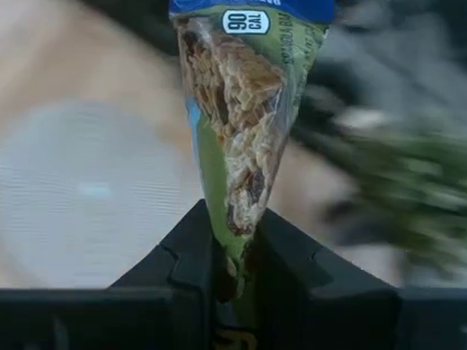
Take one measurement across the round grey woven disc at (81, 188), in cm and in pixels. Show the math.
Actual span: about 19.3 cm
Opposite edges: (5, 253), (152, 129)
Span in pixels = sqrt((152 - 5)^2 + (253 - 129)^2) = 192 px
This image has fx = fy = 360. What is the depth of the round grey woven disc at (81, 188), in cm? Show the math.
Depth = focal length * actual span / span in pixels = 360 * 19.3 / 192 = 36.2 cm
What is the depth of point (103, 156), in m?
0.37
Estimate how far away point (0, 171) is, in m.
0.32
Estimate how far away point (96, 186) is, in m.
0.35
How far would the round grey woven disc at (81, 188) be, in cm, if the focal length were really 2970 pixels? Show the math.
Depth = focal length * actual span / span in pixels = 2970 * 19.3 / 192 = 298.5 cm
